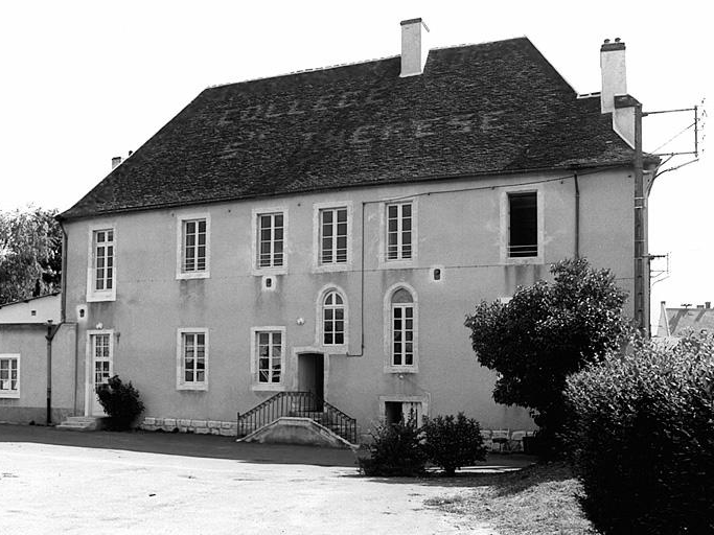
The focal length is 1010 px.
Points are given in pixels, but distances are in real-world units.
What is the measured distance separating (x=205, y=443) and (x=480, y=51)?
46.4 feet

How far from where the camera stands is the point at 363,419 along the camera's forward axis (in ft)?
91.1

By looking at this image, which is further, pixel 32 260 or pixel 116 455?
pixel 32 260

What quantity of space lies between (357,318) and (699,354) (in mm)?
18803

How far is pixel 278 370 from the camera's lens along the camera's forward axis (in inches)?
1161

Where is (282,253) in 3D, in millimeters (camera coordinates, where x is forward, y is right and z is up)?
(29649, -2169, 412)

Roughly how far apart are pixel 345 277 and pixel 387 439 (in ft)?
31.1

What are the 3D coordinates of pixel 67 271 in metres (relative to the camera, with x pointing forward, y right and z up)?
(34.12, -9.75, -0.12)

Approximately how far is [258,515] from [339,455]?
1146cm

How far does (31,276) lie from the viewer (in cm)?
5703

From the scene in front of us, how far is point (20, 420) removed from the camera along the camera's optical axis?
112 feet

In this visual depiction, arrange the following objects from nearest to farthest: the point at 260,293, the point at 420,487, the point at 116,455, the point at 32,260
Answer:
the point at 420,487, the point at 116,455, the point at 260,293, the point at 32,260

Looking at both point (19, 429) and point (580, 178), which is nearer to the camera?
point (580, 178)

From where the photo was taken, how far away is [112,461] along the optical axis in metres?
21.9

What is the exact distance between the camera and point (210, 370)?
1202 inches

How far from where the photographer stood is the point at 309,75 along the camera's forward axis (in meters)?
33.7

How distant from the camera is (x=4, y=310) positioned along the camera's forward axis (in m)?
39.9

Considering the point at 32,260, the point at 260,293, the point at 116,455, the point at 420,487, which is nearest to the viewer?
the point at 420,487

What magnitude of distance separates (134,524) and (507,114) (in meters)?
18.2

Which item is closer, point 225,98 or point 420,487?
point 420,487

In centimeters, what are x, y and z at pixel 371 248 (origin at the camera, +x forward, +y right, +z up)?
(2808, 40, 54)

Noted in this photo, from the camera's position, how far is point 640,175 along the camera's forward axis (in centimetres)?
2251

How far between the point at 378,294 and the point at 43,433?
1113cm
